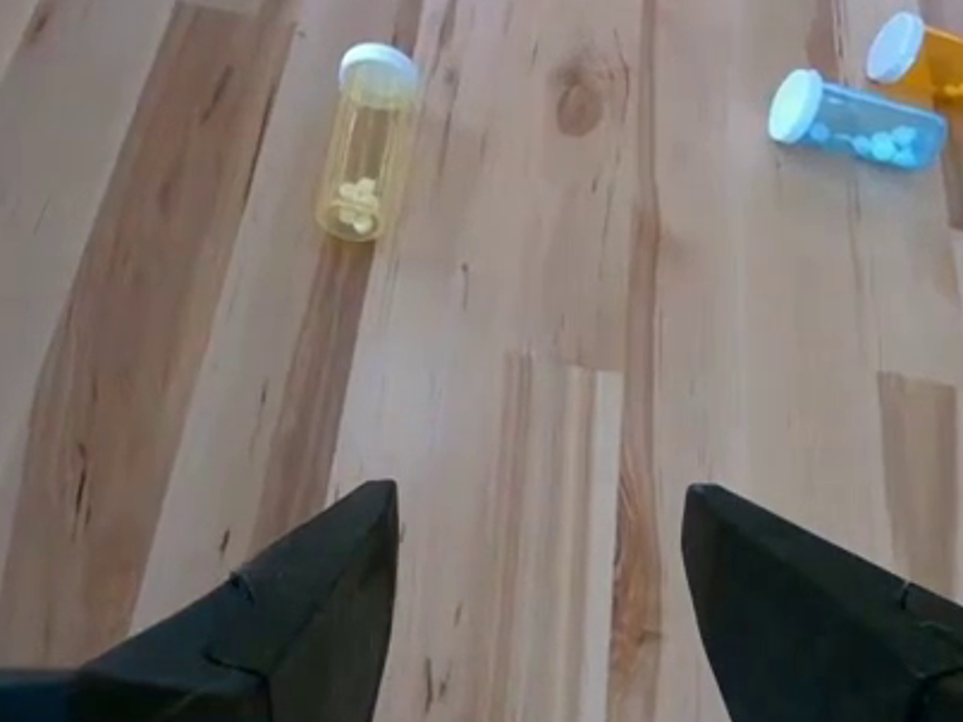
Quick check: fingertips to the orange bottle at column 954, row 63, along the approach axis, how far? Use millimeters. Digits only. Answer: 245
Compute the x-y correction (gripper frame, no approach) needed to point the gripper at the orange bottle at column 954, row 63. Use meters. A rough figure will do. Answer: 0.18 to the right, then 0.07 up
